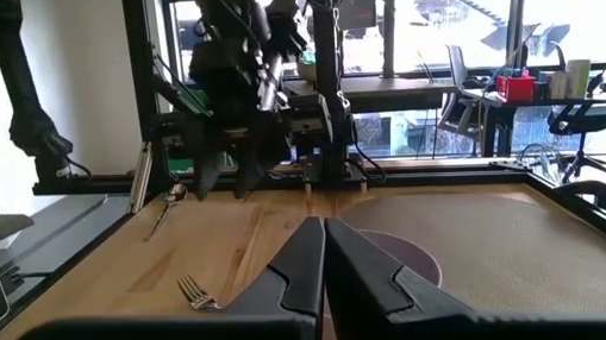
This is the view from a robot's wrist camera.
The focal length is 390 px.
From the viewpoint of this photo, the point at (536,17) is 3.2 m away.
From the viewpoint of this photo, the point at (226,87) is 0.3 m away.
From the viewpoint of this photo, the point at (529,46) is 3.3 m away.
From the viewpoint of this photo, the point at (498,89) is 2.4 m away.
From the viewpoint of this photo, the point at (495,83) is 2.4 m away.
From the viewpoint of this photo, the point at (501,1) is 3.3 m away.
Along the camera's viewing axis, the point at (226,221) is 0.6 m out.
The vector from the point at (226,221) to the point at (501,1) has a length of 3.6 m.
